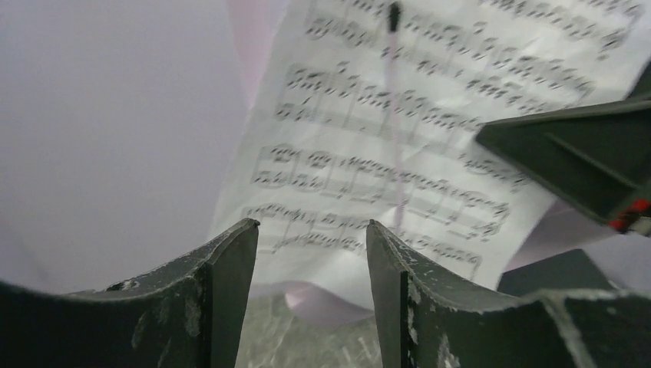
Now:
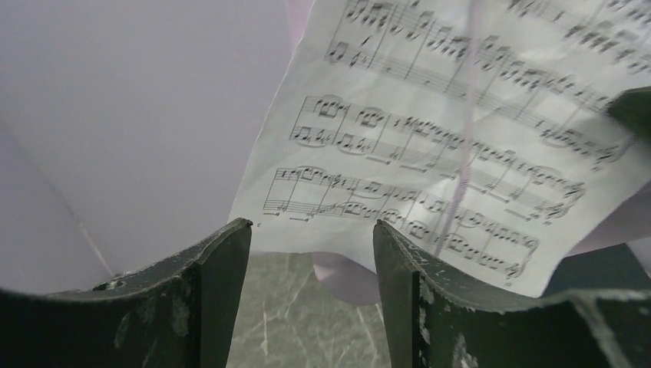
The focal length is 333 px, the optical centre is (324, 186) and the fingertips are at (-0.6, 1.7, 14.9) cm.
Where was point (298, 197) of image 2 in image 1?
[264, 232]
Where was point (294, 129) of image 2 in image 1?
[255, 174]
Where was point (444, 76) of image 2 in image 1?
[376, 122]
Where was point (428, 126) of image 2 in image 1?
[370, 163]
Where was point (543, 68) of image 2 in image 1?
[455, 112]
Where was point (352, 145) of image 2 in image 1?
[307, 183]
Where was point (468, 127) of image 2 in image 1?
[403, 163]
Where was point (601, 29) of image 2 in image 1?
[492, 82]
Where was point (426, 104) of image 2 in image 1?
[365, 146]
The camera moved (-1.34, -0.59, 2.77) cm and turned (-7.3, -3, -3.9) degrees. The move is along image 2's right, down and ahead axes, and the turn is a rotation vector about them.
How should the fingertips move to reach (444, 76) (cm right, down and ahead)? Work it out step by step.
Match in image 1: (376, 122)
Lens distortion: small
With the camera's turn undone = (376, 122) rotated by (7.3, 3, 3.9) degrees = (402, 80)
Parallax in x = 402 - 444 = -42 px
Pixels from centre = 402 - 324 = 78 px
Depth = (focal length * move right - pixels from centre * move ahead) / parallax = (333 * (-1.34) - 78 * 2.77) / (-42) = (-446.22 - 216.06) / (-42) = -662.28 / (-42) = 15.8 cm
Right of the camera = (x - centre x) * depth / focal length = (444 - 324) * 15.8 / 333 = 5.7 cm
Down from the camera = (y - centre y) * depth / focal length = (76 - 186) * 15.8 / 333 = -5.2 cm
From the fingertips = (right, down, depth) - fingertips = (5.7, -5.2, 15.8) - (-0.6, 1.7, 14.9) = (6.3, -6.9, 0.9) cm
Is that point where the fingertips would close? no
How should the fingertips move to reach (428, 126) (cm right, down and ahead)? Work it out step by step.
Match in image 1: (370, 163)
Lens distortion: small
With the camera's turn undone = (370, 163) rotated by (7.3, 3, 3.9) degrees = (392, 123)
Parallax in x = 392 - 428 = -36 px
Pixels from centre = 392 - 324 = 68 px
Depth = (focal length * move right - pixels from centre * move ahead) / parallax = (333 * (-1.34) - 68 * 2.77) / (-36) = (-446.22 - 188.36) / (-36) = -634.58 / (-36) = 17.6 cm
Right of the camera = (x - centre x) * depth / focal length = (428 - 324) * 17.6 / 333 = 5.5 cm
Down from the camera = (y - centre y) * depth / focal length = (126 - 186) * 17.6 / 333 = -3.2 cm
From the fingertips = (right, down, depth) - fingertips = (5.5, -3.2, 17.6) - (-0.6, 1.7, 14.9) = (6.1, -4.9, 2.7) cm
Is that point where the fingertips would close? no
